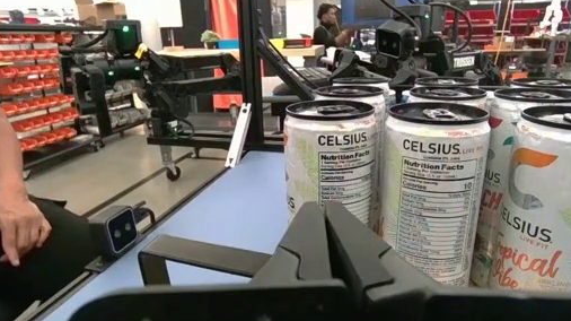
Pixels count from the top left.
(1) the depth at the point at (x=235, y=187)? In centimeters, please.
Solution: Around 72.7 cm
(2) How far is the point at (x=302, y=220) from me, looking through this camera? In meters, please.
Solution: Around 0.089 m
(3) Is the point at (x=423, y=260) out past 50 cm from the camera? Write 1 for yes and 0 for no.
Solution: 0
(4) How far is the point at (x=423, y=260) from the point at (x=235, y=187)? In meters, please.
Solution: Around 0.534 m
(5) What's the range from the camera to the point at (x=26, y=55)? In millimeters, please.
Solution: Around 3135 mm
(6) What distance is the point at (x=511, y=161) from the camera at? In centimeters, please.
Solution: Around 22.5 cm
